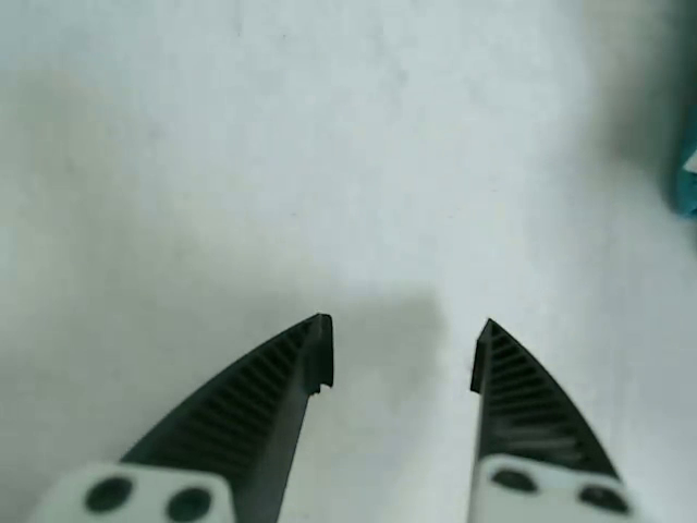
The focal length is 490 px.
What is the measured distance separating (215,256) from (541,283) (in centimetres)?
10.0

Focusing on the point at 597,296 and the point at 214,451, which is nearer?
the point at 214,451

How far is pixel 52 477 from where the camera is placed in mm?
139

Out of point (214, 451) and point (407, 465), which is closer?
point (214, 451)

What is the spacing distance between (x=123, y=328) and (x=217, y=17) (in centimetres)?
10.0

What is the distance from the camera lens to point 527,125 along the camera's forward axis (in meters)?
0.156

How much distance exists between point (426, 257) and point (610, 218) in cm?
5.9

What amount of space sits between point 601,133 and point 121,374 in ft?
0.540

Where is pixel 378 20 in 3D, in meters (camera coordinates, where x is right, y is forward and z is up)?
(0.006, 0.157, 0.077)

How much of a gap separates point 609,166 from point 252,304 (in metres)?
0.120

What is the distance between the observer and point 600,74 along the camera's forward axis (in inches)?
6.25

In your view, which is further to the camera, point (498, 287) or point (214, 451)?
point (498, 287)

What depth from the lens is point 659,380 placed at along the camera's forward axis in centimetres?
15.1

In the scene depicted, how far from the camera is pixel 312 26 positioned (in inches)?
6.15

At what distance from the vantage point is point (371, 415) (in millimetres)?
146

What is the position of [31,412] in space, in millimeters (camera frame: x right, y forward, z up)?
(-95, 142, -43)

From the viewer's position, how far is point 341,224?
151 mm

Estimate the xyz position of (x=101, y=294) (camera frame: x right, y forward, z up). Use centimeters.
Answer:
(-7.6, 14.6, -1.0)

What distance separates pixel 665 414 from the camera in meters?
0.150

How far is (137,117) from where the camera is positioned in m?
0.152

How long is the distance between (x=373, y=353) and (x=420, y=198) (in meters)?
0.050
